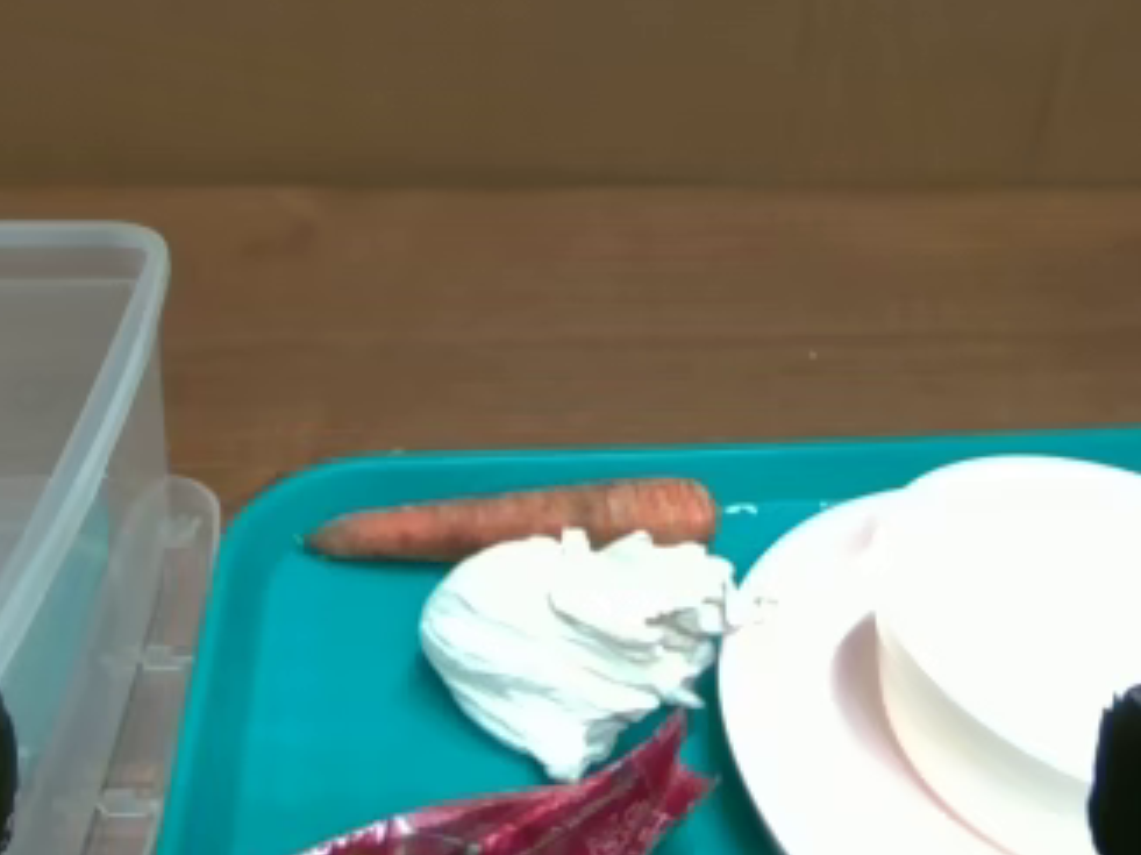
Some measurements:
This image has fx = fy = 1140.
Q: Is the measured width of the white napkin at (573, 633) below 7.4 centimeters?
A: yes
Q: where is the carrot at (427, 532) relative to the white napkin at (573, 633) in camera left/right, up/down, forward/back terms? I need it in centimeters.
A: 4.4 to the left, 1.5 up and 6.2 forward
